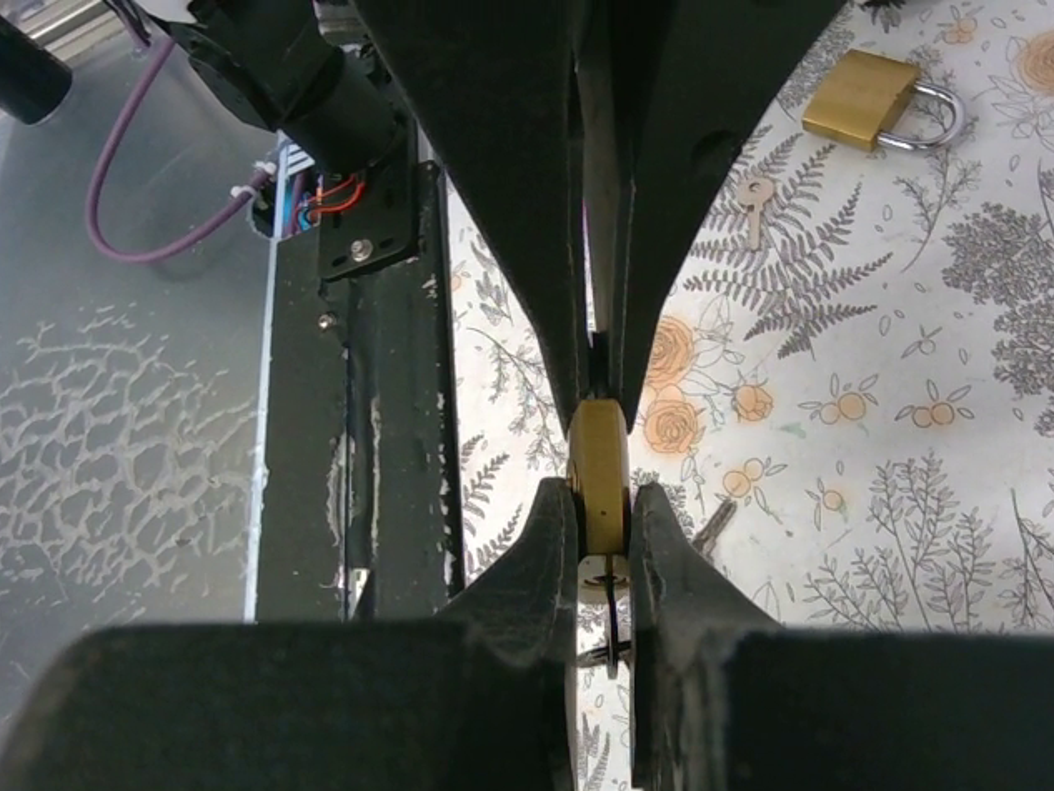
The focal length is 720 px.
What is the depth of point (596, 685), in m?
0.085
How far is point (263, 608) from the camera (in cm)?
38.4
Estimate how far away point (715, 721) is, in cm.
3.2
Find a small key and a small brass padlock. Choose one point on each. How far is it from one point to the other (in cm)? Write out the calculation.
Small key: at (756, 187), depth ≈ 37.3 cm
Small brass padlock: at (865, 92), depth ≈ 35.2 cm
Gap across the image ≈ 6.4 cm
Depth gap = 37.3 − 35.2 = 2.1 cm
Total distance = √(gap across the image² + depth gap²) = √(6.4² + 2.1²) = 6.7 cm
